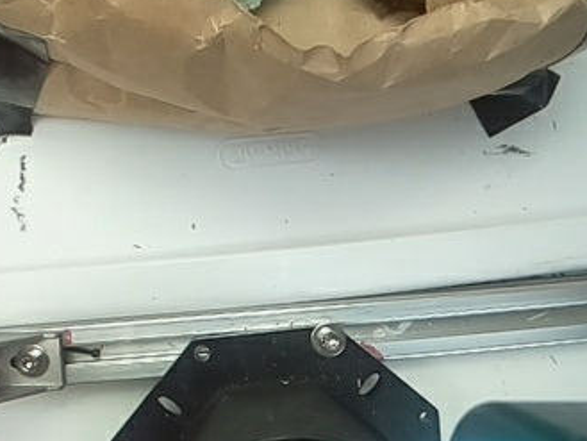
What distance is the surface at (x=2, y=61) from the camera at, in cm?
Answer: 22.3cm
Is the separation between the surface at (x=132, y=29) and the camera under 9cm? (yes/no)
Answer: No
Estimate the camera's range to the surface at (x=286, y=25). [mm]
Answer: 286mm
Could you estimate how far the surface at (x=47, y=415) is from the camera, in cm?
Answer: 30.0cm
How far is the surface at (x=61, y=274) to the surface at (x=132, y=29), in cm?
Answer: 16.8cm
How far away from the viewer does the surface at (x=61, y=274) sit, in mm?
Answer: 292mm
